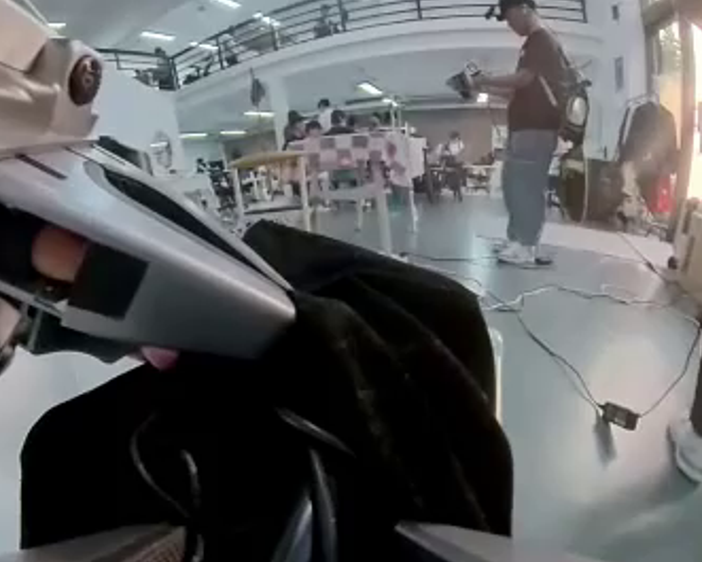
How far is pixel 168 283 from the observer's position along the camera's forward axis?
8.0 cm

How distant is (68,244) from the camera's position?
6.5 centimetres

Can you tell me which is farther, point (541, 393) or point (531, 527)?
point (541, 393)

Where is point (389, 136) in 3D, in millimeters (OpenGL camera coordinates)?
(199, 711, -1622)

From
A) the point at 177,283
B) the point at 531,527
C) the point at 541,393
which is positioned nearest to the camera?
the point at 177,283

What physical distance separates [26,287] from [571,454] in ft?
3.343

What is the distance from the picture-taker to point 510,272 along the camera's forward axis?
1.862 m

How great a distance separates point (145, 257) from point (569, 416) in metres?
1.091

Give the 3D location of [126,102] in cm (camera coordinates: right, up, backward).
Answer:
(-285.1, 261.7, -365.4)

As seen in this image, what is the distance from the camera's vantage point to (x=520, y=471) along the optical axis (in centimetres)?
66.6

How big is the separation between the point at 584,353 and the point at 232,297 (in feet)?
4.571

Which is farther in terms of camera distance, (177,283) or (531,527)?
(531,527)

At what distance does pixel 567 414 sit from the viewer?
834mm

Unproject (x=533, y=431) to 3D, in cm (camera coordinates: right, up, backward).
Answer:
(51.2, -37.6, -78.1)

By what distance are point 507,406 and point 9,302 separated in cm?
104.9

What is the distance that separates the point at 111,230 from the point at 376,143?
67.44 inches

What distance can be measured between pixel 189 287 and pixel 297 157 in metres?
1.545

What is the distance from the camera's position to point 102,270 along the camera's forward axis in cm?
7.0

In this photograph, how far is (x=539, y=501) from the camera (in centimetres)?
58.7

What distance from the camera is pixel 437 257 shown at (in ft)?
6.900

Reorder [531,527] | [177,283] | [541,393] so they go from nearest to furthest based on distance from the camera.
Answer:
[177,283], [531,527], [541,393]

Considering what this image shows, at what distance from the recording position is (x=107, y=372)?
289 mm
